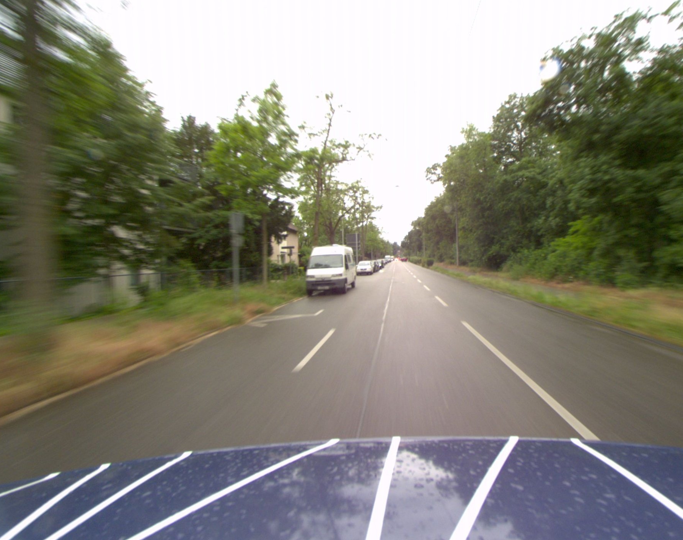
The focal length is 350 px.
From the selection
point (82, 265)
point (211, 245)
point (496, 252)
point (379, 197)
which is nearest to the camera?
point (82, 265)

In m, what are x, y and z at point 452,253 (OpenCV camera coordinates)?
(23.08, -3.27, 68.21)

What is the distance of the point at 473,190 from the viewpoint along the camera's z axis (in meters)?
36.8

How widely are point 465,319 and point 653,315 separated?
4.21 m

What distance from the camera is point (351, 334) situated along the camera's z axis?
814 cm

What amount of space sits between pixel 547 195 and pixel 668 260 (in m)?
18.8

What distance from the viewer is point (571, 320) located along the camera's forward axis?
27.9ft

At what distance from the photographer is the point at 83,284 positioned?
39.1ft

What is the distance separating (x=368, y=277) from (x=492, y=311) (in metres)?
21.4

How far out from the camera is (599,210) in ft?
54.9

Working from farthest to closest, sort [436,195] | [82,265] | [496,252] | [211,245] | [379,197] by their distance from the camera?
[436,195] > [379,197] > [496,252] > [211,245] > [82,265]

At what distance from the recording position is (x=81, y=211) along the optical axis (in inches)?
482

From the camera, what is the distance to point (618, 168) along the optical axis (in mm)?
16096

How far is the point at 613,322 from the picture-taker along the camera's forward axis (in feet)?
24.4

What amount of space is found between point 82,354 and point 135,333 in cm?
110

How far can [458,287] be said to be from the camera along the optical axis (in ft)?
64.7

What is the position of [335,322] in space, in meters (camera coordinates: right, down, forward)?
(-0.05, 1.45, 9.85)

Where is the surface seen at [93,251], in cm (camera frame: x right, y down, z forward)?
(-927, -76, 1519)

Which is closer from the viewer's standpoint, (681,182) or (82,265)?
(82,265)

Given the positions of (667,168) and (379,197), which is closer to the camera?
(667,168)

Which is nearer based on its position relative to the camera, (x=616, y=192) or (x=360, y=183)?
(x=616, y=192)

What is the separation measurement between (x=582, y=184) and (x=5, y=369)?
67.8 feet

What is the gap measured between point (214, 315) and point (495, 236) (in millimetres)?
32650
